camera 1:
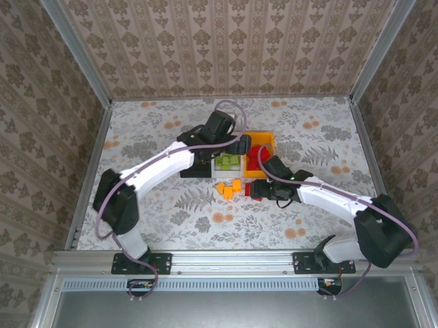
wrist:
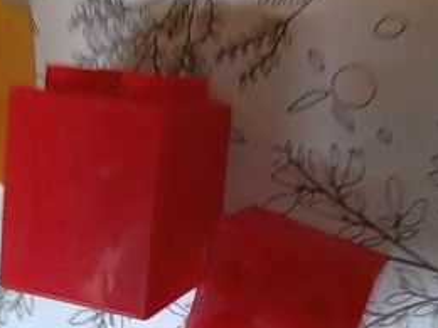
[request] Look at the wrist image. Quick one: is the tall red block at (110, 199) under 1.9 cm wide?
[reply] no
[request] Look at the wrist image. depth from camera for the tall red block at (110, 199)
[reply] roughly 11.4 cm
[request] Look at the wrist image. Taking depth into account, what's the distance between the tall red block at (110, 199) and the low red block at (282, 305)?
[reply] roughly 3.6 cm
